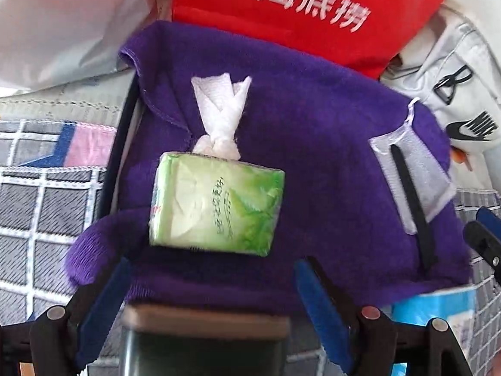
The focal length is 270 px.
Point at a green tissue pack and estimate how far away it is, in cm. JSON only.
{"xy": [208, 202], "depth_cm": 14.2}
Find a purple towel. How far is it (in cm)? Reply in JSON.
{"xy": [311, 115], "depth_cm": 22.5}
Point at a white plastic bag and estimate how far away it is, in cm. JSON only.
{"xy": [63, 16], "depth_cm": 12.2}
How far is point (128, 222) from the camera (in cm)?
14.4
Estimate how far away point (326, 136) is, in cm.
22.1
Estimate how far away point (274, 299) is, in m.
0.14
